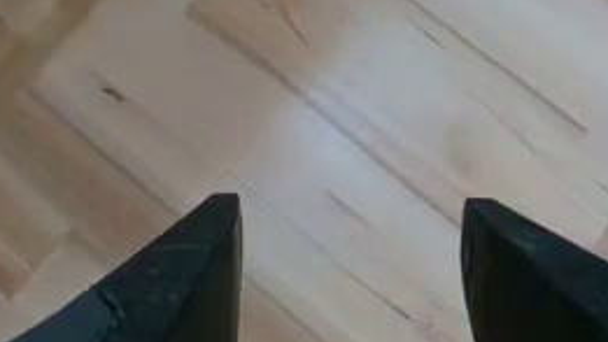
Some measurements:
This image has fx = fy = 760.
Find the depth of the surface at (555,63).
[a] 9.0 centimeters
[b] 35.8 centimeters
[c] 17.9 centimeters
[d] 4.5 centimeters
b
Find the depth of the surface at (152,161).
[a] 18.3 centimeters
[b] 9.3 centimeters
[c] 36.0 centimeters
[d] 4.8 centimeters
c
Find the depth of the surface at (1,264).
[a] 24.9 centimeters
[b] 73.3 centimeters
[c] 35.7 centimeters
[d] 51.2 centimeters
c
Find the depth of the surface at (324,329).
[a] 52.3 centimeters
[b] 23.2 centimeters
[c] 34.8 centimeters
c
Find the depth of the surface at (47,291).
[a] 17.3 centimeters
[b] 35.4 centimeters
b
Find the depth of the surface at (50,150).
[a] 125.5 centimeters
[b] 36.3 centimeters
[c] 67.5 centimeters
b
